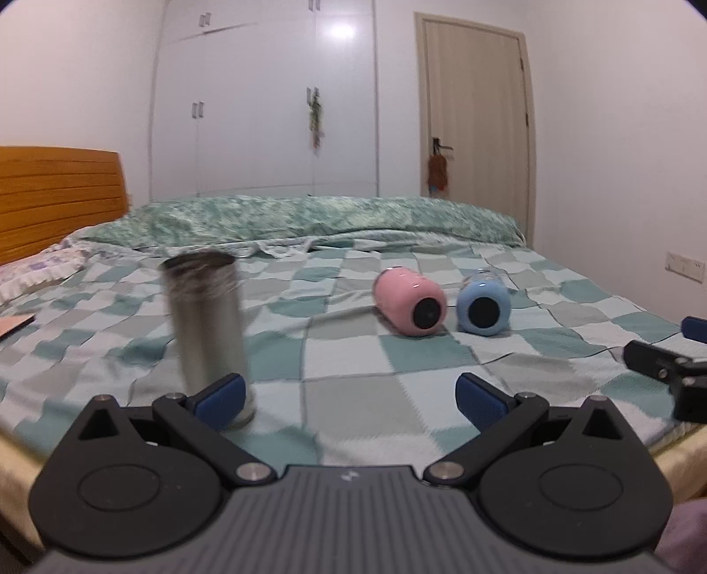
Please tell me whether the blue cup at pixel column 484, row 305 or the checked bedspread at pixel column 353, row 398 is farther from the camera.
The blue cup, it's more distant.

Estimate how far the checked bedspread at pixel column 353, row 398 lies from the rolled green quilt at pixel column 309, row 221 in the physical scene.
About 88.4 centimetres, straight-line.

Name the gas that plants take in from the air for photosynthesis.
Plants take in carbon dioxide for photosynthesis.

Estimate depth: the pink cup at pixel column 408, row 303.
It's about 44.3 centimetres away.

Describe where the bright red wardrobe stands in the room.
The wardrobe is white rather than red, and it stands against the back wall behind the bed.

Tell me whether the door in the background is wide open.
No, the door in the background is closed.

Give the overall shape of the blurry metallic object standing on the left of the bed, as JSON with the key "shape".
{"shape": "cylinder"}

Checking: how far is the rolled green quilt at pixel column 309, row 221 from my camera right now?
Roughly 111.3 centimetres from the viewpoint.

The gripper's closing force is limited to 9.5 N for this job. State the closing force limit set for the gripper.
9.5 N

